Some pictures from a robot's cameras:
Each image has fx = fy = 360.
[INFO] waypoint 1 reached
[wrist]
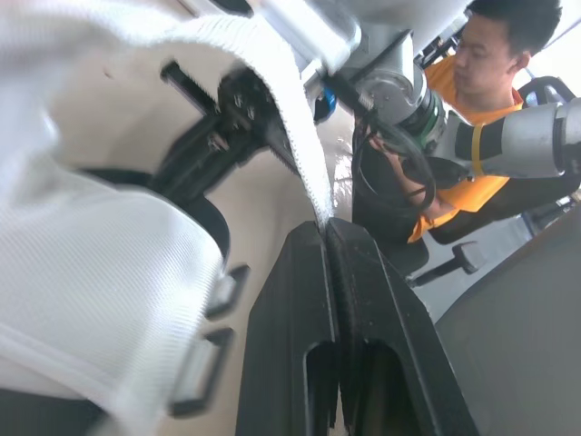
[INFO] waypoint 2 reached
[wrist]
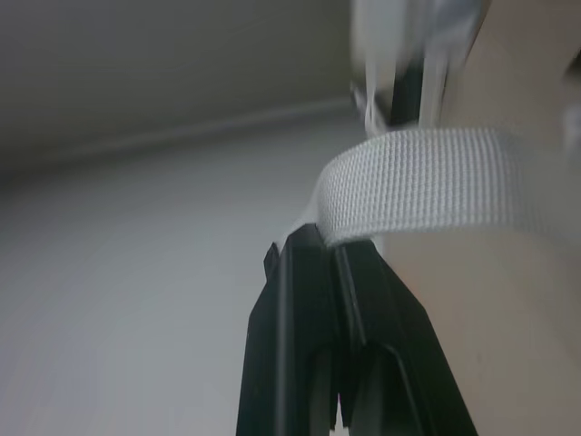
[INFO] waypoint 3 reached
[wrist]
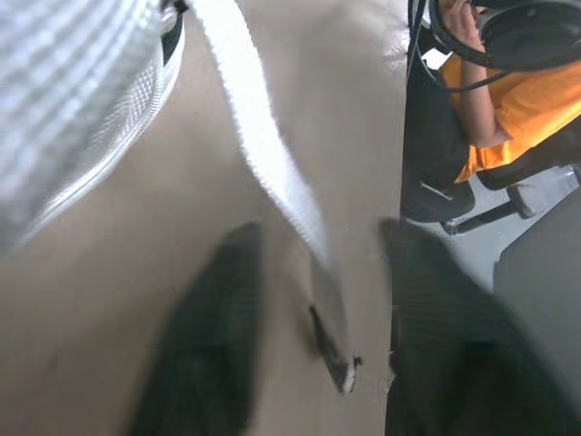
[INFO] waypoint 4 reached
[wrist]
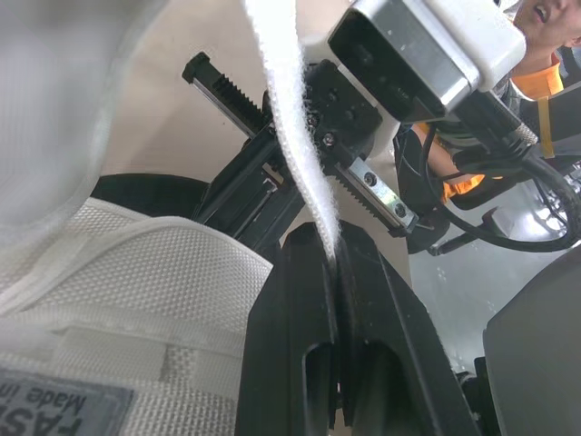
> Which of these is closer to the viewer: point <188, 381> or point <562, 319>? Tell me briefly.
Point <188, 381>.
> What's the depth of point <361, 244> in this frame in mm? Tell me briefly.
73 millimeters.
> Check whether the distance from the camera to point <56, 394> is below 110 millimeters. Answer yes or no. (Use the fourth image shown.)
yes
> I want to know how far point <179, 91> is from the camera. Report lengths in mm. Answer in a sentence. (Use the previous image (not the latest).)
It's about 121 millimeters away.
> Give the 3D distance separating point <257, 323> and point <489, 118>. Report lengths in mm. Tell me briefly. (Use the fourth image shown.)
Estimated: 105 millimeters.
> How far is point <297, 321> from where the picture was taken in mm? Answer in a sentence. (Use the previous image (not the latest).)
It's roughly 102 millimeters from the lens.
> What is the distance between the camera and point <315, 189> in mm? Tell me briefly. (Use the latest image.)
Approximately 72 millimeters.
